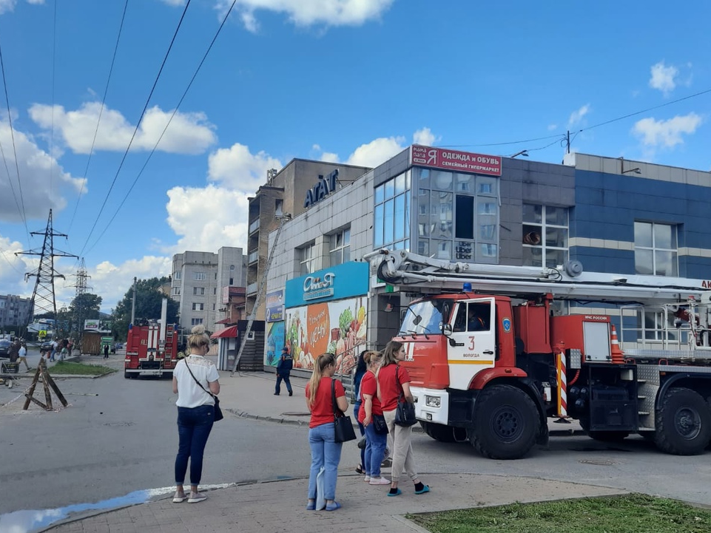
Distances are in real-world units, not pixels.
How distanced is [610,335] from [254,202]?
41370 mm

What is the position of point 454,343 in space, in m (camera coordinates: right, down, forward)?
(1.63, 1.26, 10.45)

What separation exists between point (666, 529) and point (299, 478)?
439 centimetres

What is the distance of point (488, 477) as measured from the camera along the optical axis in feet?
27.4

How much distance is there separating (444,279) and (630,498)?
501cm

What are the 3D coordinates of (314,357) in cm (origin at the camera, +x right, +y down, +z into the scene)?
(-177, 391, 2761)

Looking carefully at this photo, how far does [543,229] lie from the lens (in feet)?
77.1

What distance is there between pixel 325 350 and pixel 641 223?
13723 mm

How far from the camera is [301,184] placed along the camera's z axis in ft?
141

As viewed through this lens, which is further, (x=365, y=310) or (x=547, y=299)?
(x=365, y=310)

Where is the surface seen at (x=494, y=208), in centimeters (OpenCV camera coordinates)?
(490, -203, 2237)

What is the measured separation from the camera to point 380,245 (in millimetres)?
23388

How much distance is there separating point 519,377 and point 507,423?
2.56ft

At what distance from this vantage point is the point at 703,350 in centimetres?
1219

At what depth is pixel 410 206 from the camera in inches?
845

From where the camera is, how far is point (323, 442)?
6624mm

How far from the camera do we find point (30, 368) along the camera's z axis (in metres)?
35.8

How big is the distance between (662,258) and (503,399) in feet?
59.6

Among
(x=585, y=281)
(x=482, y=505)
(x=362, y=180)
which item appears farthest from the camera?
(x=362, y=180)

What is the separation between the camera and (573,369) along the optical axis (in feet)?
36.0

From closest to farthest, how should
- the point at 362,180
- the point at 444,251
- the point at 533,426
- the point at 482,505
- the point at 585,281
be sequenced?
the point at 482,505, the point at 533,426, the point at 585,281, the point at 444,251, the point at 362,180

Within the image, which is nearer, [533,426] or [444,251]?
[533,426]

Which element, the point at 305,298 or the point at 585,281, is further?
the point at 305,298
